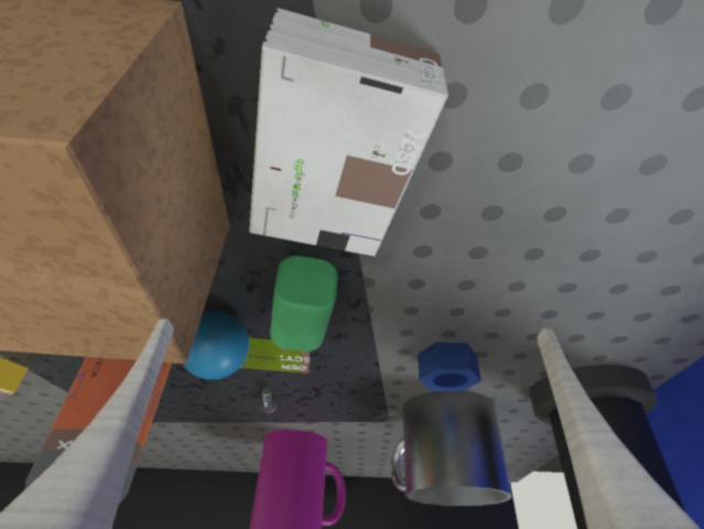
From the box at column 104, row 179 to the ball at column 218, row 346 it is 6.5 inches.
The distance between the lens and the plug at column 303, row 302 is 7.9 inches.
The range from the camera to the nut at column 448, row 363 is 11.0 inches.
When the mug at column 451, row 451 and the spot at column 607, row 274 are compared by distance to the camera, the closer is the spot at column 607, row 274.
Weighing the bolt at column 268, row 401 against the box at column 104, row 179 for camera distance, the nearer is the box.
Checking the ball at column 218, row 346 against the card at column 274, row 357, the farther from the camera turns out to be the card.
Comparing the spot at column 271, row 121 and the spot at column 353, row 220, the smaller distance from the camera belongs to the spot at column 271, row 121.
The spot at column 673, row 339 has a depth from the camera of 10.8 inches.
